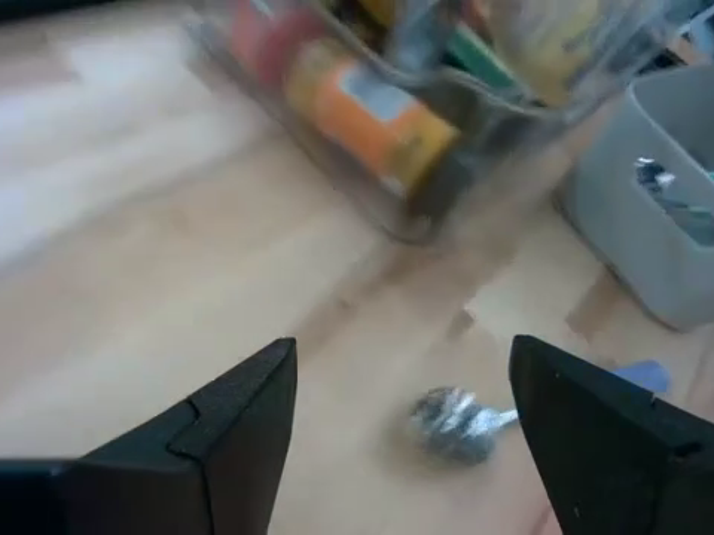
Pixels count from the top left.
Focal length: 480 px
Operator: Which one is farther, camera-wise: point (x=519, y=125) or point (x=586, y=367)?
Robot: Ranking point (x=519, y=125) and point (x=586, y=367) by depth, the farther comes out as point (x=519, y=125).
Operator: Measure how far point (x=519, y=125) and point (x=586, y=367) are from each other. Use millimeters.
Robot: Point (x=519, y=125) and point (x=586, y=367) are 198 millimeters apart.
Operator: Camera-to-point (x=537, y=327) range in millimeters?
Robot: The distance between the lens and point (x=537, y=327) is 259 millimeters.
